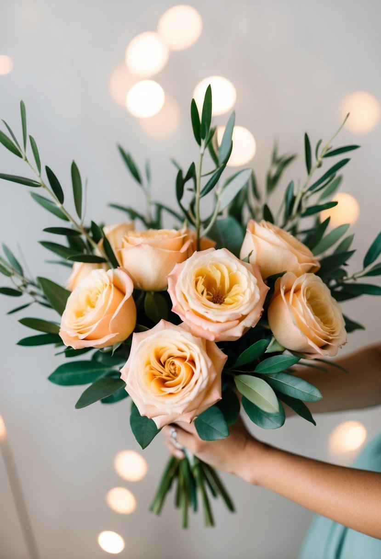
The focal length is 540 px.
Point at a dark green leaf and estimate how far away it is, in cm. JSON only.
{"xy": [78, 373], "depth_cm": 52.5}
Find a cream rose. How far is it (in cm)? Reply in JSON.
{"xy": [173, 374], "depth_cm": 43.1}
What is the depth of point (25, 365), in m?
0.728
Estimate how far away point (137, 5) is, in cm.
64.1
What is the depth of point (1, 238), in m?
0.682
